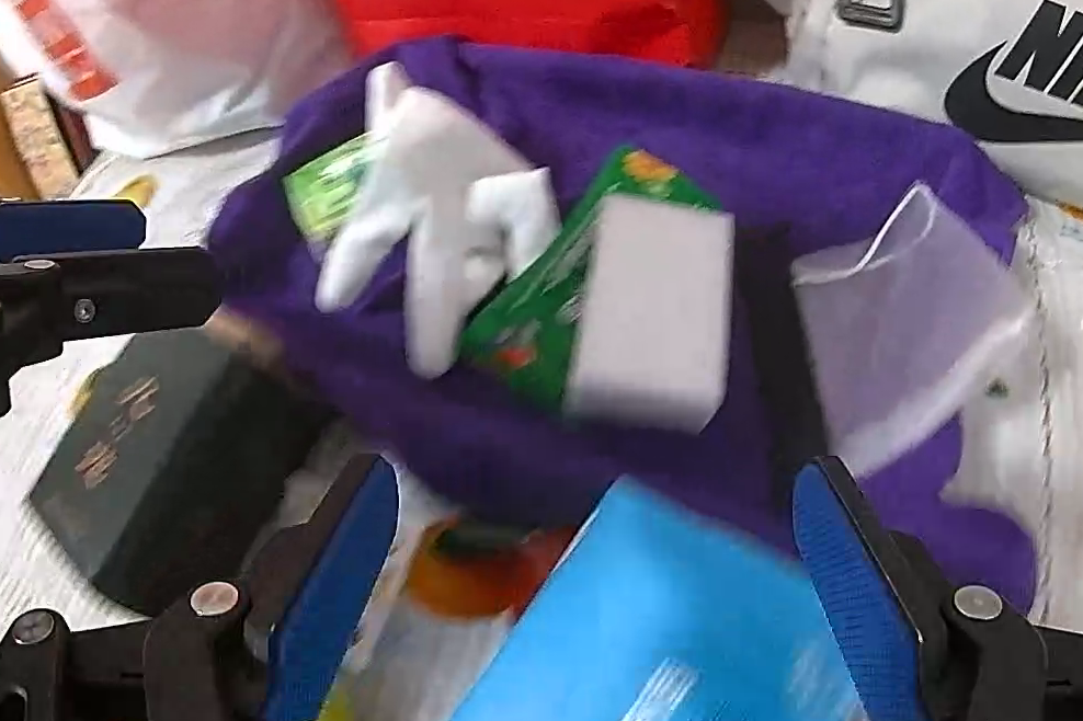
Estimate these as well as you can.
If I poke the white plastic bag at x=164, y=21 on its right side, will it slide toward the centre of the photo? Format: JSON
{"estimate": "no"}
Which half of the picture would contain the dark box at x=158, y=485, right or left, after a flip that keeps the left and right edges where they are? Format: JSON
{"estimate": "left"}
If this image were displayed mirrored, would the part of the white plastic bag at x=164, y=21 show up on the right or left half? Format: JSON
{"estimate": "right"}
